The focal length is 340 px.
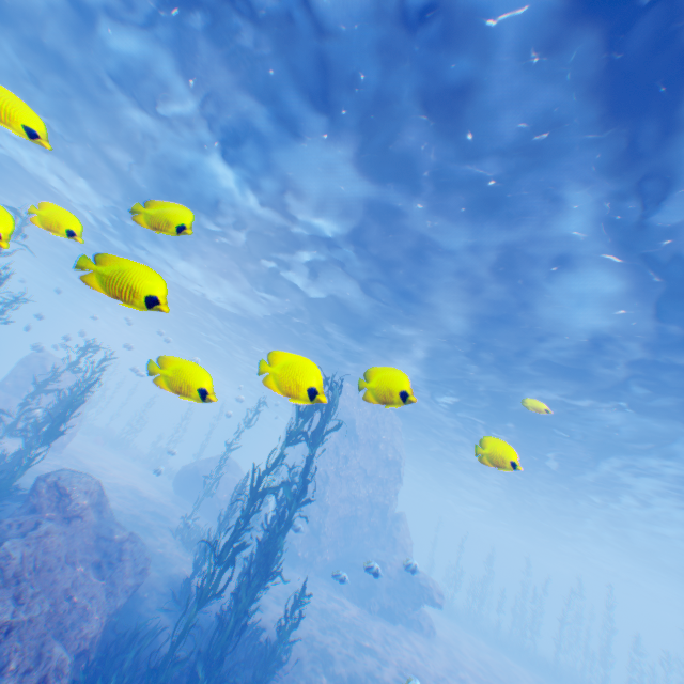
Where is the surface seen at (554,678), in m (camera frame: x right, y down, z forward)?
(17.31, 27.43, 27.91)

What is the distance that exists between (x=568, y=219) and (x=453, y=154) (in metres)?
3.40

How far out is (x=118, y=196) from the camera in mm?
17875

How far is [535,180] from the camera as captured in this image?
8.34 m

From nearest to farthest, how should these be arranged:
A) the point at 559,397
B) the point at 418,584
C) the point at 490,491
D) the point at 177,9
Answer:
1. the point at 177,9
2. the point at 559,397
3. the point at 418,584
4. the point at 490,491

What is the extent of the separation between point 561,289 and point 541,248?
1.80 m

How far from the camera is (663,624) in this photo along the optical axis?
7762 centimetres

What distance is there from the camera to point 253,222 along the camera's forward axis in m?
14.8

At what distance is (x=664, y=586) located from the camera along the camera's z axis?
41.9 meters

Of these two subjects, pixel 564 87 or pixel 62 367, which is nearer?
pixel 564 87

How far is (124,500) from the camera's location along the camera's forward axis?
1714 cm

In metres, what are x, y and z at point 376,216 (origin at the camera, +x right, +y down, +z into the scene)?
(1.17, -4.22, 11.48)

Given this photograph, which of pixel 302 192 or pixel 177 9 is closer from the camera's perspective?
pixel 177 9

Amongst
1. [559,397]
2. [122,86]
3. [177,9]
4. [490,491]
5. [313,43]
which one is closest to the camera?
[313,43]

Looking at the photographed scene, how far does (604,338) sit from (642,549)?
1352 inches

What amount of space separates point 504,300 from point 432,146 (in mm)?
6109

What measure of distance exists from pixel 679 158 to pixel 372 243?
8.10m

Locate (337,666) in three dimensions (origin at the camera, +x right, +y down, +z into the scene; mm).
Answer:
(-162, 10929, 11523)

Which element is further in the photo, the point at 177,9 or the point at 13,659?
the point at 177,9

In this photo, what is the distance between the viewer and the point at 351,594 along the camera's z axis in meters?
20.5

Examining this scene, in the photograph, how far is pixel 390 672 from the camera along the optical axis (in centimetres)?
1266

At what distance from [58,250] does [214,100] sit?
30.3 metres

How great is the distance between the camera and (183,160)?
13.3 metres
